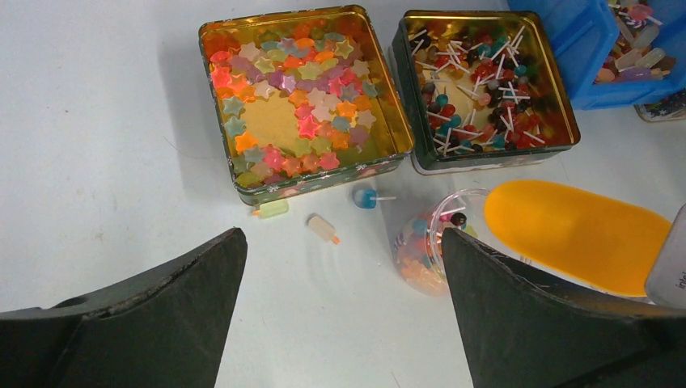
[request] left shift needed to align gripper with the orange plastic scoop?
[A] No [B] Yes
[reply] [A]
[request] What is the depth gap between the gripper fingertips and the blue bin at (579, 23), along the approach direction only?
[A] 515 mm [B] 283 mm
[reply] [B]
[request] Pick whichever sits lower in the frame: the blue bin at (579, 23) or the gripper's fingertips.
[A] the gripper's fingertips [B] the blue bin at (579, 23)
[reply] [A]
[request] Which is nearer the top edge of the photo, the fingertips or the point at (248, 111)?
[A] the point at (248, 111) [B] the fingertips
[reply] [A]
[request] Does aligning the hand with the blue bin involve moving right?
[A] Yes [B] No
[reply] [A]
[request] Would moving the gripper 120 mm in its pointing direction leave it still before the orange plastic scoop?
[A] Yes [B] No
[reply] [B]
